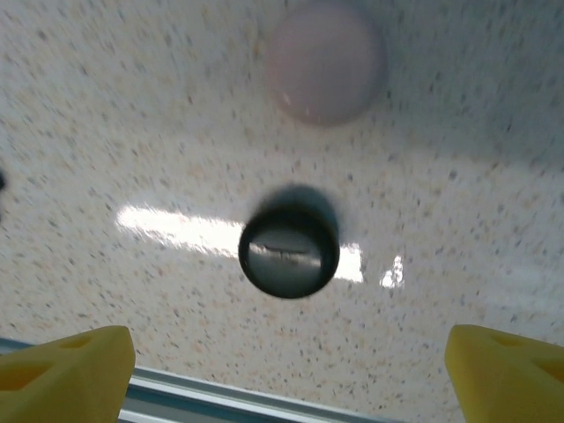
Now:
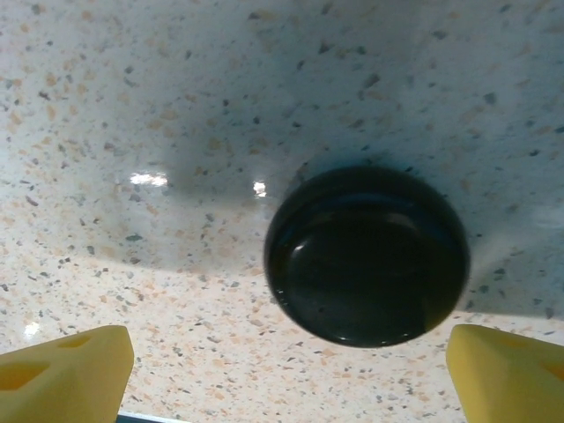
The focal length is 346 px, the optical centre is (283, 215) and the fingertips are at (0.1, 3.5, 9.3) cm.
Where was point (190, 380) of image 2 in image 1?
[181, 336]
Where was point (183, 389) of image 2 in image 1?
[174, 343]
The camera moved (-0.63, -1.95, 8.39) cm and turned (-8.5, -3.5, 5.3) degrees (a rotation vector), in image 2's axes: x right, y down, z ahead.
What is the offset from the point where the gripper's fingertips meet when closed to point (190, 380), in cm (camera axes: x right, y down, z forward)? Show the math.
In image 1: (181, 336)
Lens distortion: small
Corrected for the turn = (181, 336) rotated by (8.5, 3.5, -5.3) degrees = (216, 287)
Shift in y = 287 - 380 = -93 px
Pixels from centre = 287 - 215 = 72 px
Depth = (focal length * move down - pixels from centre * move ahead) / shift = (346 * (-1.95) - 72 * 8.39) / (-93) = (-674.7 - 604.08) / (-93) = -1278.78 / (-93) = 13.8 cm
Right of the camera = (x - centre x) * depth / focal length = (190 - 283) * 13.8 / 346 = -3.7 cm
Down from the camera = (y - centre y) * depth / focal length = (380 - 215) * 13.8 / 346 = 6.6 cm
From the fingertips = (right, down, depth) - fingertips = (-3.7, 6.6, 13.8) - (0.1, 3.5, 9.3) = (-3.8, 3.1, 4.5) cm
Would closing now pinch that exact spot? no
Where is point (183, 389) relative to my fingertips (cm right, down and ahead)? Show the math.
In image 1: (174, 343)
Lens distortion: small
Corrected for the turn = (174, 343) rotated by (8.5, 3.5, -5.3) degrees = (210, 294)
Shift in y = 294 - 389 = -95 px
Pixels from centre = 294 - 215 = 79 px
Depth = (focal length * move down - pixels from centre * move ahead) / shift = (346 * (-1.95) - 79 * 8.39) / (-95) = (-674.7 - 662.81) / (-95) = -1337.51 / (-95) = 14.1 cm
Right of the camera = (x - centre x) * depth / focal length = (183 - 283) * 14.1 / 346 = -4.1 cm
Down from the camera = (y - centre y) * depth / focal length = (389 - 215) * 14.1 / 346 = 7.1 cm
From the fingertips = (right, down, depth) - fingertips = (-4.1, 7.1, 14.1) - (0.1, 3.5, 9.3) = (-4.2, 3.6, 4.8) cm
Would closing now pinch that exact spot? no
